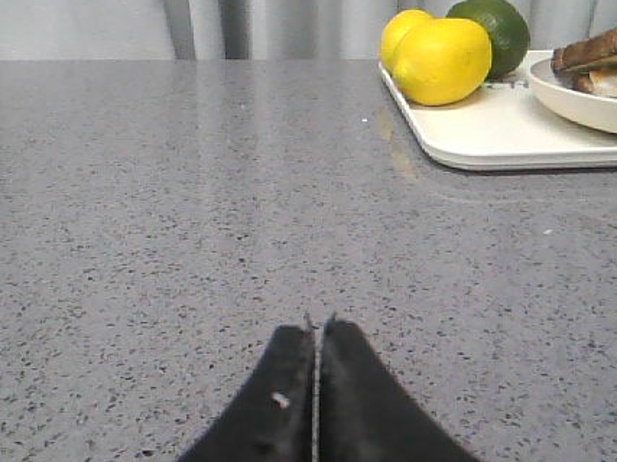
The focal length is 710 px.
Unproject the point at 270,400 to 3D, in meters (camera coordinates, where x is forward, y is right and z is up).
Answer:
(0.094, -0.005, -0.022)

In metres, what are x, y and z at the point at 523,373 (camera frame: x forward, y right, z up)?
(0.247, 0.074, -0.049)

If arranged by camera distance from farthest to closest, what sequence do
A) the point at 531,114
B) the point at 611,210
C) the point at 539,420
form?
the point at 531,114, the point at 611,210, the point at 539,420

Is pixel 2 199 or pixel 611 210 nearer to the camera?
pixel 611 210

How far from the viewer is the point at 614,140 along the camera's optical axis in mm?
459

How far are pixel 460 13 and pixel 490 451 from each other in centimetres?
44.7

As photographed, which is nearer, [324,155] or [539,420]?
[539,420]

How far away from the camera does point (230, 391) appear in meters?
0.241

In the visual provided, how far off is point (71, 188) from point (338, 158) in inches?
6.30

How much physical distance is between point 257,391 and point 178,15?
651mm

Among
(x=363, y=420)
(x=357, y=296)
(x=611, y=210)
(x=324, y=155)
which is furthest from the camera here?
(x=324, y=155)

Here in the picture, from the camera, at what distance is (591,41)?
478mm

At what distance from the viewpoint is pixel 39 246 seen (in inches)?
13.47

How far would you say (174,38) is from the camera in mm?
701

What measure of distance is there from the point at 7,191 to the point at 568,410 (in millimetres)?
320

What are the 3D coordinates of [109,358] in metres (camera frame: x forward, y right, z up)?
(0.260, -0.072, -0.046)

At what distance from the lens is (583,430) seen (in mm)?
221

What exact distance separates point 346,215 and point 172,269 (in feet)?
0.315

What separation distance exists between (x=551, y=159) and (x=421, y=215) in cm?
10.0

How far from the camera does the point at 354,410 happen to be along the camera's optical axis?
0.089 metres

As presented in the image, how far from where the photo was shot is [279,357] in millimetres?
108

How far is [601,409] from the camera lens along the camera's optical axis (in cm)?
22.9

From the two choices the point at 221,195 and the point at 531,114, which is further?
the point at 531,114
